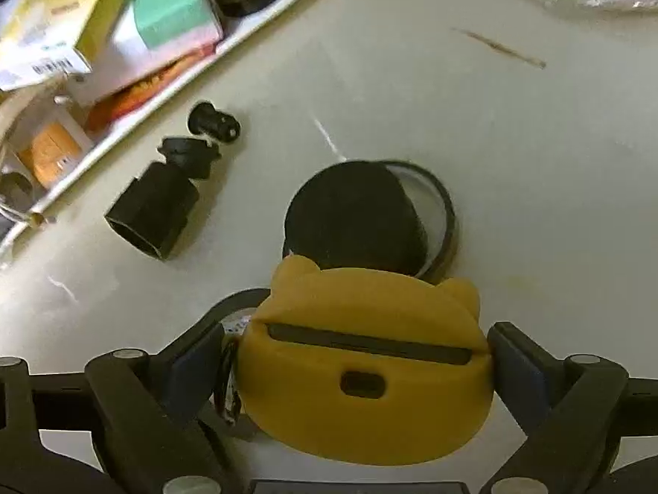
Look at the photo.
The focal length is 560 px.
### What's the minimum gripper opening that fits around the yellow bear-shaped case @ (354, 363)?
2 in.

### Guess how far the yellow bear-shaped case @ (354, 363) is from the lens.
4 in.

